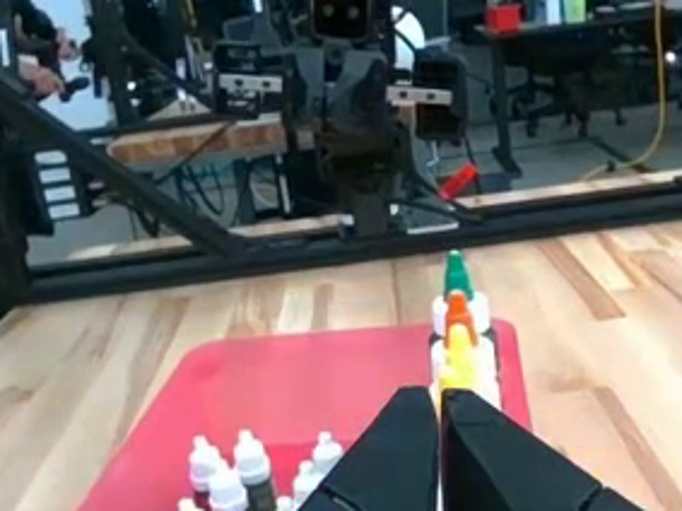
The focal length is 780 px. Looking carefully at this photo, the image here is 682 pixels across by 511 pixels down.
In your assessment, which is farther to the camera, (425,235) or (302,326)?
(425,235)

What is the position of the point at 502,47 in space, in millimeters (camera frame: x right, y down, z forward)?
(877, -1123, 4275)

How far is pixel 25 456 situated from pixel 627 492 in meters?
0.362

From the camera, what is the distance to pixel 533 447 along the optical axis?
0.084 m

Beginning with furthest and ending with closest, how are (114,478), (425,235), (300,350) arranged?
1. (425,235)
2. (300,350)
3. (114,478)

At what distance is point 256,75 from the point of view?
1.883ft

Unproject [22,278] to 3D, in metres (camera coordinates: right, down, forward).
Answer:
(-0.313, 0.024, 0.787)

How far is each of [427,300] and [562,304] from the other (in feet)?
0.365

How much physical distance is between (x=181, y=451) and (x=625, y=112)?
4.929 metres

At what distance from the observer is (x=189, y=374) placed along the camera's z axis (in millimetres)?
433

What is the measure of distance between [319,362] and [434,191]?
15.54 inches

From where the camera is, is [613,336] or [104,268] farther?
[104,268]

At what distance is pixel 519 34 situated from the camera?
4043mm

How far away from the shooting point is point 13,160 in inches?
30.56

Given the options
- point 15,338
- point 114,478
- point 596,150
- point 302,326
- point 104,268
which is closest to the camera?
point 114,478

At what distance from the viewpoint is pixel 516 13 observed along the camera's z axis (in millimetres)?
4091

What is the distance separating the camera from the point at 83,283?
2.587ft

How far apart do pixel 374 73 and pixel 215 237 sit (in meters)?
0.299

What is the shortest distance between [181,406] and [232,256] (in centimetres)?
38.2

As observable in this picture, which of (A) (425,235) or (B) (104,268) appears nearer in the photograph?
(A) (425,235)

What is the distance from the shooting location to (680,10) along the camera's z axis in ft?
13.353

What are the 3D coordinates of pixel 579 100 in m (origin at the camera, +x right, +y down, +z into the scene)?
(1.391, -0.900, 4.562)

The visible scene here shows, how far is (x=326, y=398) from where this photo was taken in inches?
17.91
